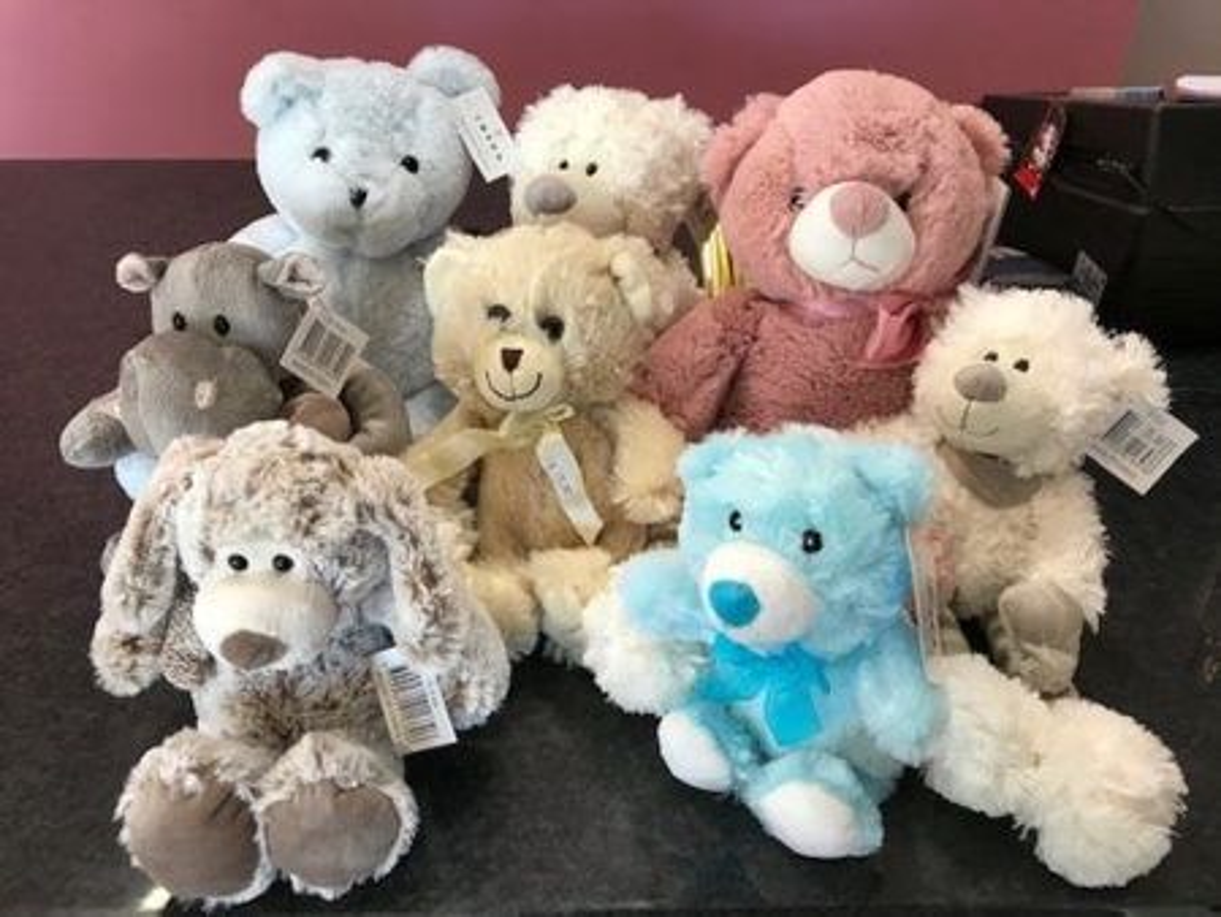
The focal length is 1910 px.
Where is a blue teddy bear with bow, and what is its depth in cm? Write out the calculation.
Location: (793, 633)
Opposite edges: (777, 432), (809, 855)
Span in pixels = √((809 - 777)² + (855 - 432)²) = 424 px
Actual span ≈ 20.4 cm
Distance = focal length · actual span / span in pixels = 1910 · 20.4 / 424 = 91.9 cm
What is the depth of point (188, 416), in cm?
98.7
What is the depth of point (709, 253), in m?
1.19
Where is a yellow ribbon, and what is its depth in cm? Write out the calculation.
Location: (481, 443)
Opposite edges: (408, 467), (571, 411)
Span in pixels = √((571 - 408)² + (467 - 411)²) = 172 px
Actual span ≈ 9.7 cm
Distance = focal length · actual span / span in pixels = 1910 · 9.7 / 172 = 107.7 cm
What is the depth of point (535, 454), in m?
1.08
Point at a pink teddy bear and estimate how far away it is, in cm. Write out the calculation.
Location: (828, 253)
Opposite edges: (698, 438), (929, 93)
Span in pixels = √((929 - 698)² + (438 - 93)²) = 415 px
Actual span ≈ 23.1 cm
Distance = focal length · actual span / span in pixels = 1910 · 23.1 / 415 = 106.3 cm
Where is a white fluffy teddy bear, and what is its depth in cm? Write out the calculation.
Location: (1024, 465)
Opposite edges: (1024, 291), (1026, 682)
Span in pixels = √((1026 - 1024)² + (682 - 291)²) = 391 px
Actual span ≈ 21.0 cm
Distance = focal length · actual span / span in pixels = 1910 · 21.0 / 391 = 102.6 cm
